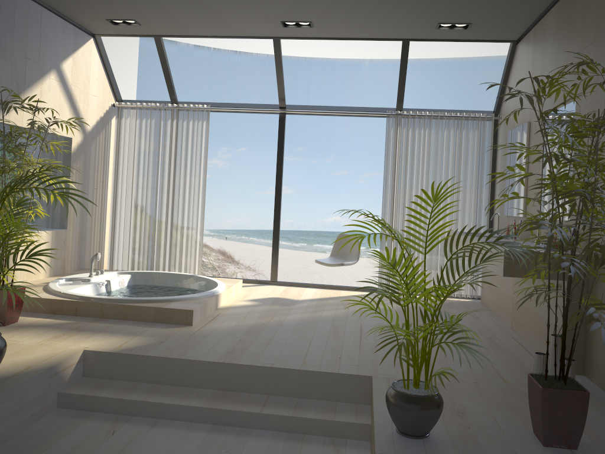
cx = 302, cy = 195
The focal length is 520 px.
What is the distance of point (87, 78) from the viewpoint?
5778mm

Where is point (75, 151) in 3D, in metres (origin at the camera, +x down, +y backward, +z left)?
(-0.48, -5.60, 2.43)

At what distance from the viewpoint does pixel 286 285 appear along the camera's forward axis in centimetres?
620

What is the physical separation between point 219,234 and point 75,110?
10.7m

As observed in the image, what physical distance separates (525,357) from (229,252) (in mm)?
13085

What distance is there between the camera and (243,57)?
1628 cm

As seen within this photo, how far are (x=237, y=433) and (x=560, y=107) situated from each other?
10.8 ft

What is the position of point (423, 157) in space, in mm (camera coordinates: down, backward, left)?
(-431, -5931, -1370)

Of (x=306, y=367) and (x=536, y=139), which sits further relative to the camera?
(x=536, y=139)

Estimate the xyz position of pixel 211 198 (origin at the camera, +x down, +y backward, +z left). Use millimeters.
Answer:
(84, -16038, 2799)

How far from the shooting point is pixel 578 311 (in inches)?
87.5

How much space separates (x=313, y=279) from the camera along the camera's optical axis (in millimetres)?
16459

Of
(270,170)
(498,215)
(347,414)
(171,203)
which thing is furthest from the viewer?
(270,170)

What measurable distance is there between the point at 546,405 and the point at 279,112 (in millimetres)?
4488

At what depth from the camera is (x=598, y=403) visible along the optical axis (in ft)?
9.43

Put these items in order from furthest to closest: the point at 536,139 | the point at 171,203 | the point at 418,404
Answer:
the point at 171,203 → the point at 536,139 → the point at 418,404

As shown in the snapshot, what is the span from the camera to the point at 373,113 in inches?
236

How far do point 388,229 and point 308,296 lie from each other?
10.6ft

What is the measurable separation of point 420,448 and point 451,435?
0.71ft

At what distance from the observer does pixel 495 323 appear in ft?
15.7

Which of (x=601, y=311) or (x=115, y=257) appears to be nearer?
(x=601, y=311)

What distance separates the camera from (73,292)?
4360 mm
